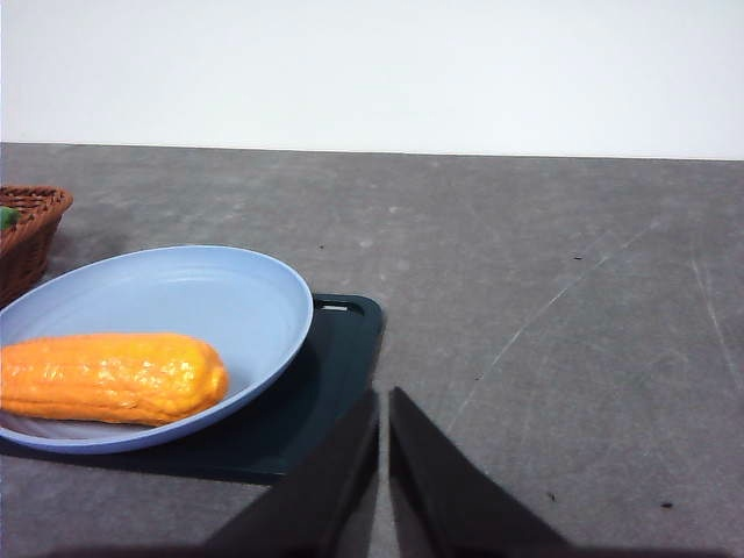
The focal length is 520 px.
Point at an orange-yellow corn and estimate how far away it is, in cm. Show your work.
Position in the image: (111, 378)
Edges: (114, 334), (114, 423)
Size in the image = 423 - 334 = 89 px
Actual size ~ 4.5 cm
Distance = focal length * actual size / size in the image = 520 * 4.5 / 89 = 26.3 cm
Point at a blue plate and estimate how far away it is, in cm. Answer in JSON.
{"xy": [209, 292], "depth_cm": 38.6}
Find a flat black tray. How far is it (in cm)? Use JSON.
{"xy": [324, 371], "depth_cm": 32.6}
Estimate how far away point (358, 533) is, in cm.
8.9
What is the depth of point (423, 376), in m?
0.327
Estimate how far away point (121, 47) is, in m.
0.686
